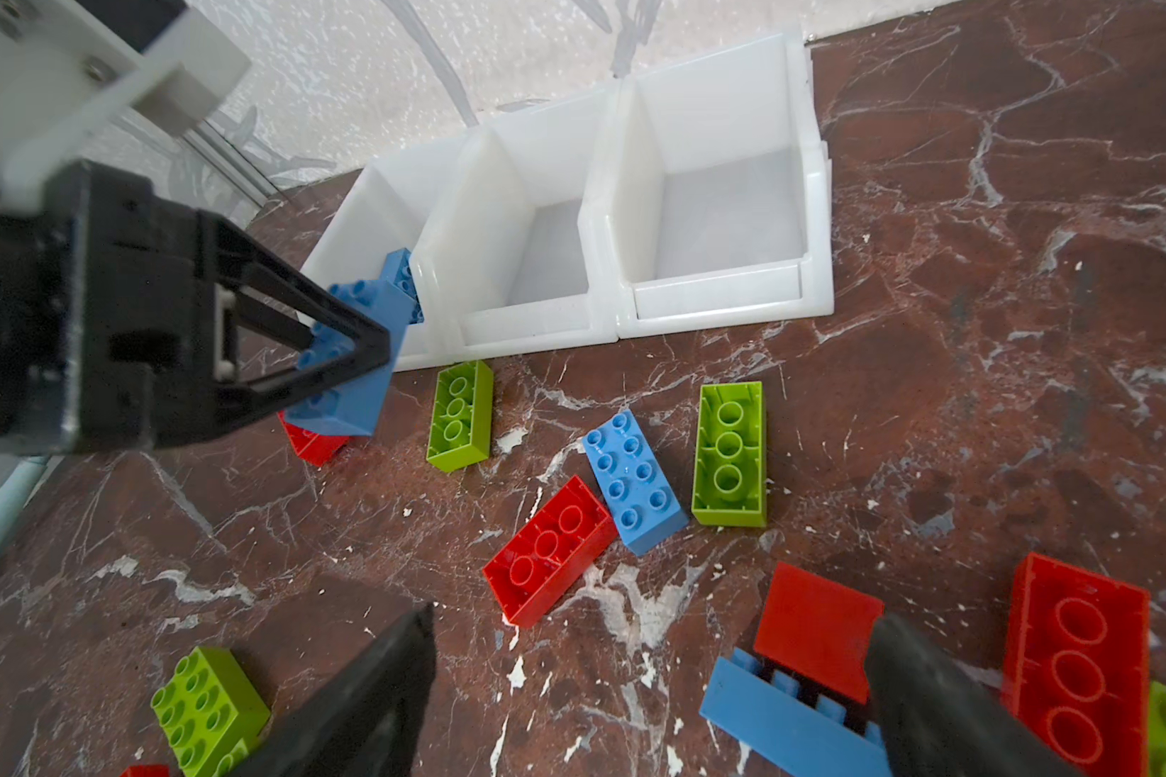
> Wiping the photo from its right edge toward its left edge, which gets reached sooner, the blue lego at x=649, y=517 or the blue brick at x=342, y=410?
the blue lego
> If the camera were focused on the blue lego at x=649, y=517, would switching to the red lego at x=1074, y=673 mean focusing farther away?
no
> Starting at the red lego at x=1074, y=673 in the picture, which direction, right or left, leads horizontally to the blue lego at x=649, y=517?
left
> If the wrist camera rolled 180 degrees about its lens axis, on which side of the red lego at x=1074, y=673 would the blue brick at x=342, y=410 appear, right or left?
right
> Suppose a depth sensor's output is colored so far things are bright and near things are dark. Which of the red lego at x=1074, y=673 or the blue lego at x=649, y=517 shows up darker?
the red lego
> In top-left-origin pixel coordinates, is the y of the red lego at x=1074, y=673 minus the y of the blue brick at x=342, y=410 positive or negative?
positive
